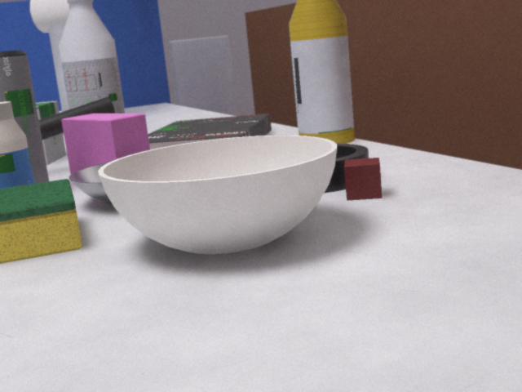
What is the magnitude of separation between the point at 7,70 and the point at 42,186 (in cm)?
15.4

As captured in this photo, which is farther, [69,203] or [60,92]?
[60,92]

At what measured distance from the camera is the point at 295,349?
276 mm

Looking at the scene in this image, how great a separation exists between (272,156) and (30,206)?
0.552 feet

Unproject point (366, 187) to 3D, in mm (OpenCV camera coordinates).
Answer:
(78, -6, 501)

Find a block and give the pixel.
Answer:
[363, 179]

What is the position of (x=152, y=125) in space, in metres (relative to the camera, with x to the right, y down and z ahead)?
(-0.179, -0.117, 1.133)

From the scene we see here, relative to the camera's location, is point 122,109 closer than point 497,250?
No

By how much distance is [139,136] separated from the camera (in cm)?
65.9

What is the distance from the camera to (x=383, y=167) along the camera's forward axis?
613mm

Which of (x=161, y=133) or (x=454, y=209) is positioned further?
(x=161, y=133)

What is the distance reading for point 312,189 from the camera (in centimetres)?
39.1

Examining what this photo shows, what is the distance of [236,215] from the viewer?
1.211 ft

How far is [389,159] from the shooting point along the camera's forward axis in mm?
644

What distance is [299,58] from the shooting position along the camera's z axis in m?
0.742

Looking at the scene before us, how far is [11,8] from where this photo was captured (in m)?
1.405

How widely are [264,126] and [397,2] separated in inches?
13.17

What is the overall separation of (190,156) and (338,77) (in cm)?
29.6
